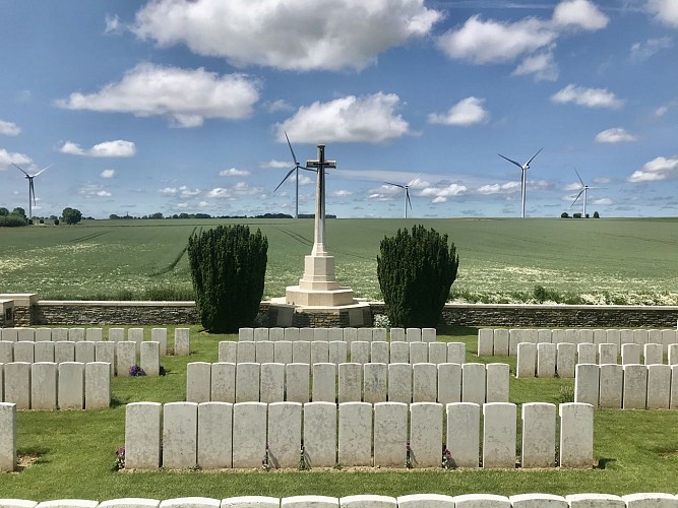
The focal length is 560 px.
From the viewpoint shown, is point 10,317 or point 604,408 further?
point 10,317

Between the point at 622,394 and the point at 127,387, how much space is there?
929cm

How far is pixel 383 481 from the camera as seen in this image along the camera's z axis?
22.3 feet

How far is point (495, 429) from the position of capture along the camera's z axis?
23.6 feet

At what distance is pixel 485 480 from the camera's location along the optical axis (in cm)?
683

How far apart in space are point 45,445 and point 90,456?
3.08 ft

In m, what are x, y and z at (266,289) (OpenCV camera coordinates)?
(-3.85, 1.87, 29.94)

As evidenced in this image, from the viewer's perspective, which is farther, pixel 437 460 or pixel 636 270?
pixel 636 270

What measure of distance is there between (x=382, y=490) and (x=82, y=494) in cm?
342

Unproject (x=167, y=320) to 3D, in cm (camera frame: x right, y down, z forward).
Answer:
(-615, 238, 2008)

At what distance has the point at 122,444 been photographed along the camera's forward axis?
315 inches

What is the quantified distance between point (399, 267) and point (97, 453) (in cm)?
1202

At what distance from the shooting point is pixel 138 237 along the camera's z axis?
254ft

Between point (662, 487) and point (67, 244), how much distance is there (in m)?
66.9

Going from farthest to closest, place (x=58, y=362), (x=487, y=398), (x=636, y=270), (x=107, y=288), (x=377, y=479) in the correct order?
1. (x=636, y=270)
2. (x=107, y=288)
3. (x=58, y=362)
4. (x=487, y=398)
5. (x=377, y=479)

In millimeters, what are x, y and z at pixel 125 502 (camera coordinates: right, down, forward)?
(-1655, 1927, 4352)

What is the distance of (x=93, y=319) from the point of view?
64.4ft

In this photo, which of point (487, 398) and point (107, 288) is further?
point (107, 288)

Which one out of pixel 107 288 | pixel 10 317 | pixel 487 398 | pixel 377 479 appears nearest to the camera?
pixel 377 479

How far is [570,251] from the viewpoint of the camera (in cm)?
5734

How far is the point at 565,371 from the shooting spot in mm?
12406

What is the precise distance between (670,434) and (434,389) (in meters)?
3.69

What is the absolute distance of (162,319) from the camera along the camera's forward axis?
20047 mm
